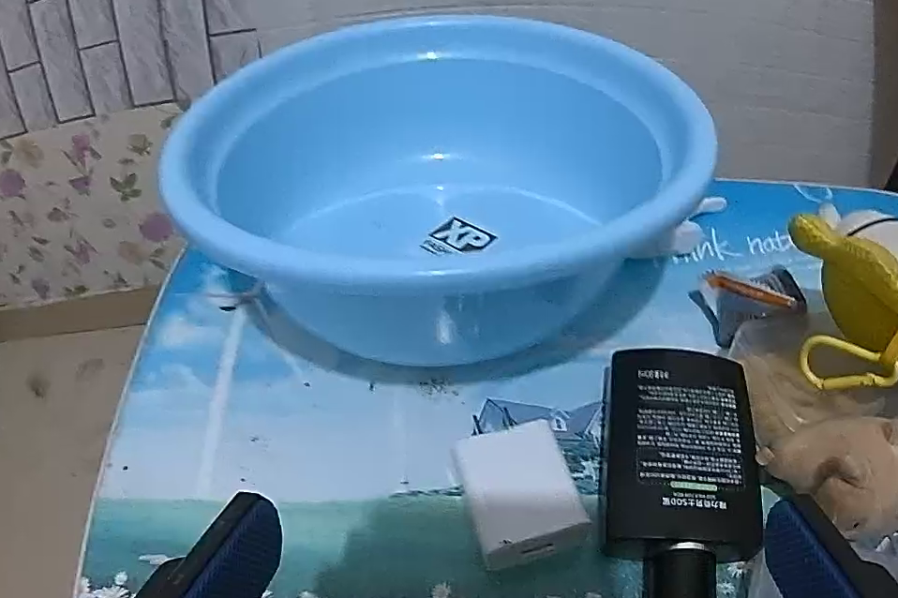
From the camera's view, would pushing the white charger near (532, 494) on its left side make it slide toward the black bottle near (682, 455)?
Yes
Would choosing the white charger near (532, 494) be an error if the request was for whichever of the white charger near (532, 494) and the black bottle near (682, 455) is further right in the image?
Yes
